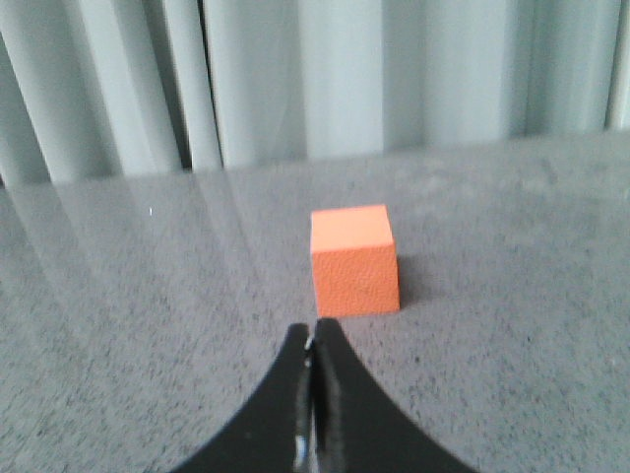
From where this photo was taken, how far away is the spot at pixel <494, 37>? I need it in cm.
60.8 cm.
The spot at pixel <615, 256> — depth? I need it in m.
0.389 m.
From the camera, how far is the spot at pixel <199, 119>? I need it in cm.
66.2 cm.
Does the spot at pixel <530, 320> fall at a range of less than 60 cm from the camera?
Yes.
